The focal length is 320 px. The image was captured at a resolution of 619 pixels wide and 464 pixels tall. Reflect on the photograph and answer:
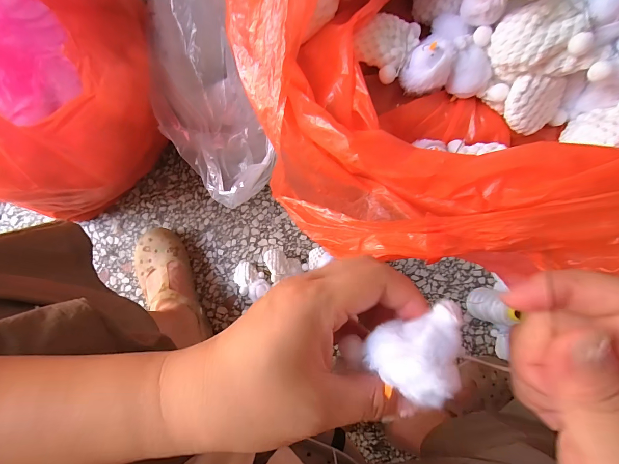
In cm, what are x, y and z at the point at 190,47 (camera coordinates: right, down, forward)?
(-15.8, -24.3, 41.9)

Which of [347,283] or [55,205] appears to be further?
[55,205]

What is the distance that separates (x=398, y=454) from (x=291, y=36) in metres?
0.66

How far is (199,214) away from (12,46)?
0.33 m

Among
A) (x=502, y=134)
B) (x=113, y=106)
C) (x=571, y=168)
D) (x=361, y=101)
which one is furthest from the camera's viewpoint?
(x=113, y=106)

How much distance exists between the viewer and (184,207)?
597 mm

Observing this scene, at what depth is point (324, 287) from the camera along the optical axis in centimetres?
13.7

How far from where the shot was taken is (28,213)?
0.60 m

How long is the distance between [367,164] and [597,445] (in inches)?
6.76

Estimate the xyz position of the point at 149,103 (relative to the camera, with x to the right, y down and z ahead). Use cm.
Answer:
(-21.8, -17.4, 42.6)

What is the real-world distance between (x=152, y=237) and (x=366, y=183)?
441 millimetres

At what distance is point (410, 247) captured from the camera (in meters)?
0.18

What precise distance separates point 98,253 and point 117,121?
1.012 feet

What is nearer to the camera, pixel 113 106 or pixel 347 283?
pixel 347 283

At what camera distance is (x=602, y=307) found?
0.374 feet

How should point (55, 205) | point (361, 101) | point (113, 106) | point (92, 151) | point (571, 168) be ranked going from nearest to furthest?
point (571, 168) < point (361, 101) < point (113, 106) < point (92, 151) < point (55, 205)

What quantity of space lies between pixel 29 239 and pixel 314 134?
0.29 meters

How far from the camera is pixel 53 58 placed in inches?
13.82

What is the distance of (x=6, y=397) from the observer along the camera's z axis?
0.398 ft

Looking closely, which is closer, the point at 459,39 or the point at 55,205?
the point at 459,39

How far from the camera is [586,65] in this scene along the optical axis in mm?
225

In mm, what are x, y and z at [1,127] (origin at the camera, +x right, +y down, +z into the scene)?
(-333, -112, 335)

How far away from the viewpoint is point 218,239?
1.947 feet
